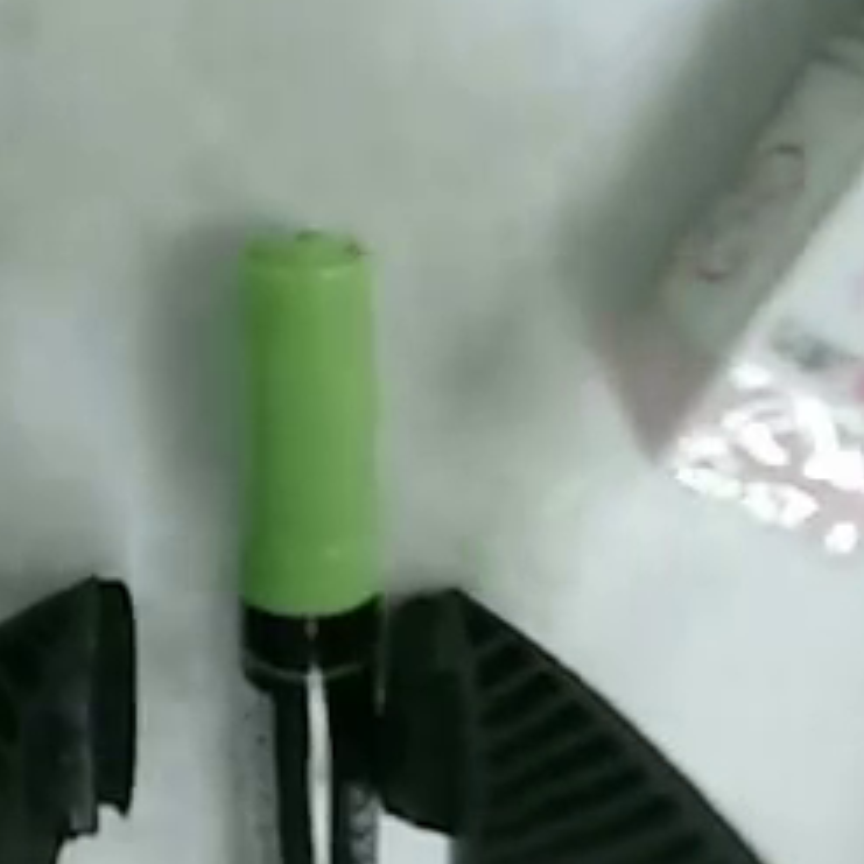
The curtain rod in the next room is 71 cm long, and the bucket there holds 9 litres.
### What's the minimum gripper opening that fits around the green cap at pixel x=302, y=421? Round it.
Looks like 1 centimetre.

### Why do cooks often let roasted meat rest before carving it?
Resting helps the meat keep more of its juices when it is cut.

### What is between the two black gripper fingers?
A pen or marker with a green cap

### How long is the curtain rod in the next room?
71 cm

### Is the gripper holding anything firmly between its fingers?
No, there is a gap between the left finger and the pen, though the right finger is right beside it.

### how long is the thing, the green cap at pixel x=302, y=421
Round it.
Approximately 3 centimetres.

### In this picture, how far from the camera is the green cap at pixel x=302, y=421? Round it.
Close to 12 centimetres.

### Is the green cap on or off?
On

